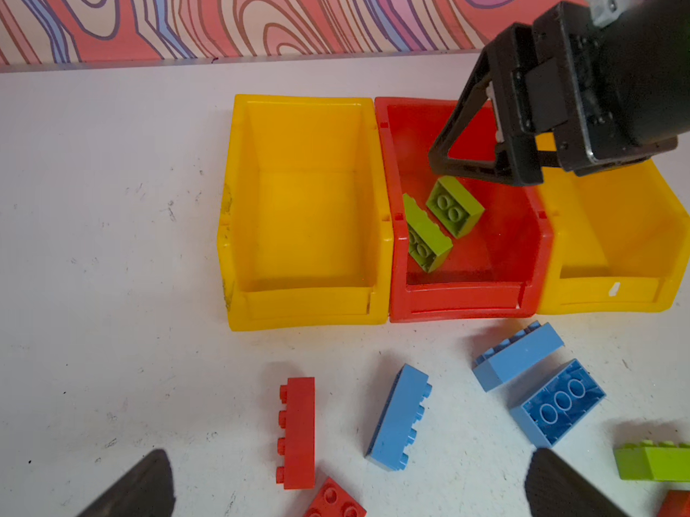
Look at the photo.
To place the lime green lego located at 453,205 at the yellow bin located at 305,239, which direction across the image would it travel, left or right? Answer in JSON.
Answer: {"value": "left"}
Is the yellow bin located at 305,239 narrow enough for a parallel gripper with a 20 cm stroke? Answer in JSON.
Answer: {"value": true}
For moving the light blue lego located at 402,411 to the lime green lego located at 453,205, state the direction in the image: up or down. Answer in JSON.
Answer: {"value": "up"}
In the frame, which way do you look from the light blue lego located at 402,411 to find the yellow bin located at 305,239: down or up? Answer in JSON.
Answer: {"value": "up"}
